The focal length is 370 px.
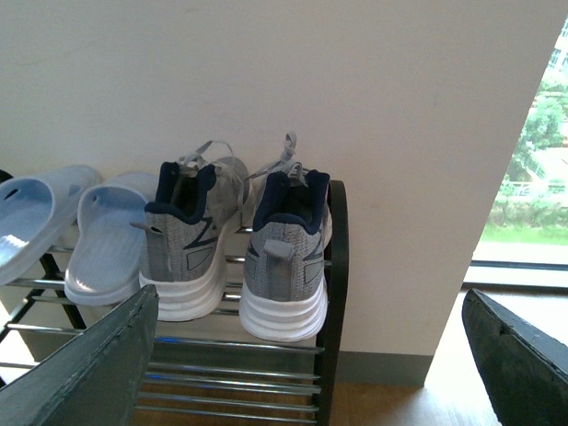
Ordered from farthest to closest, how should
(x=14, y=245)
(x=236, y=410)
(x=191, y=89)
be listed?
1. (x=236, y=410)
2. (x=191, y=89)
3. (x=14, y=245)

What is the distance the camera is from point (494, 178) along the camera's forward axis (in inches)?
19.89

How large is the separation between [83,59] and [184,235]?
11.79 inches

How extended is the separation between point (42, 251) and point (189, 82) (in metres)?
0.260

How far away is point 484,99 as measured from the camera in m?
0.452

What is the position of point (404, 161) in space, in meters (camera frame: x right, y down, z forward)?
(0.164, -0.070, 0.499)

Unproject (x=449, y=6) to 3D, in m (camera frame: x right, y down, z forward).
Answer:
(0.182, -0.226, 0.401)

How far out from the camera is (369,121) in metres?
0.473

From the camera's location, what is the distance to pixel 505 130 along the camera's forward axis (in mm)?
470

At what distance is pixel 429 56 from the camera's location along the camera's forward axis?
42.9 cm

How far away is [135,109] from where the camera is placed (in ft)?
1.578

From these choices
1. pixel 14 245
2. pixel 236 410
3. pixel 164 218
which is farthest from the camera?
pixel 236 410

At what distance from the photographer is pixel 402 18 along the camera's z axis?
0.410 meters

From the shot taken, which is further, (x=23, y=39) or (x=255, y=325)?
(x=23, y=39)

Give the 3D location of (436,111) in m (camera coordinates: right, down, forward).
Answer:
(0.193, -0.128, 0.463)

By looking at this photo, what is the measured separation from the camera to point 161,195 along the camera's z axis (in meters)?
0.322

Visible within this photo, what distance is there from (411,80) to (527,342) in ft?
1.398

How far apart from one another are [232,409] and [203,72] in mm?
647

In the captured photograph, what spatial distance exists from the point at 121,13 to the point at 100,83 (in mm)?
92

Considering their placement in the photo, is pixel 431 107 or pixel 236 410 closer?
pixel 431 107

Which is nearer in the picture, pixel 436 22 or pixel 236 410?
pixel 436 22

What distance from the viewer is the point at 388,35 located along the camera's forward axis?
0.419m

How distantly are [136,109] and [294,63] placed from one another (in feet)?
0.705
